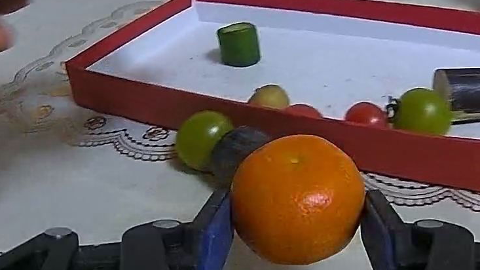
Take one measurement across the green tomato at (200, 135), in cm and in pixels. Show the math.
Actual size ≈ 3.4 cm
Edge pixels: (183, 162), (216, 112)
Size in the image = √((216 − 183)² + (162 − 112)²) = 60 px
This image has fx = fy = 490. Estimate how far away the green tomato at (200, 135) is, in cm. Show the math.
Depth = focal length × actual size ÷ size in the image = 490 × 3.4 ÷ 60 = 27.8 cm
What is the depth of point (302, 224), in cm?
11.9
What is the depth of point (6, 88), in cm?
37.7
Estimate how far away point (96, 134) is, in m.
0.314
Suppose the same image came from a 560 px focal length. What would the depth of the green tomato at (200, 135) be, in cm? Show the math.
Depth = focal length × actual size ÷ size in the image = 560 × 3.4 ÷ 60 = 31.7 cm
